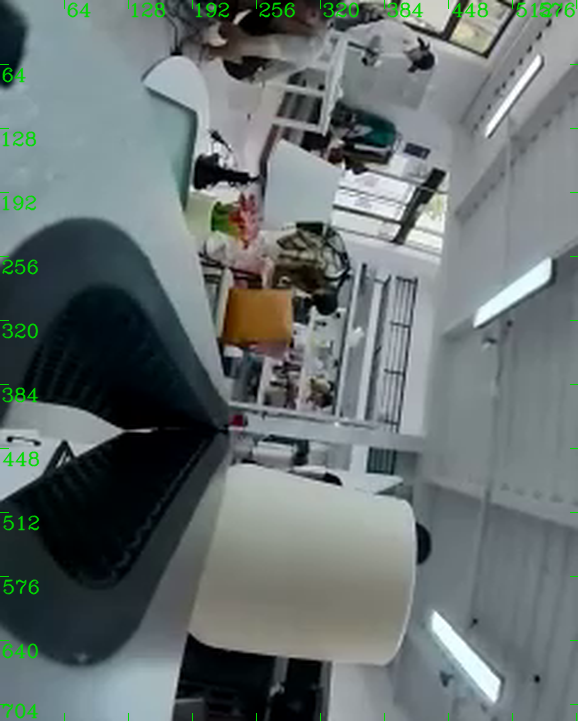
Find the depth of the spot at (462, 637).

7.0 ft

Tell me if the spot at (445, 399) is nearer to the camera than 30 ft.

Yes

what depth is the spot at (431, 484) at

13.7 ft

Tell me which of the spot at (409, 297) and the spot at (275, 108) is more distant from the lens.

The spot at (409, 297)

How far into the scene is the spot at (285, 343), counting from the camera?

9.0 ft

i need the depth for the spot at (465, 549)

10.3 ft

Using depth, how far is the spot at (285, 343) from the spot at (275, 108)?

12.0 ft

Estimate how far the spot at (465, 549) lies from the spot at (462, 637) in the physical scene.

3.8 ft

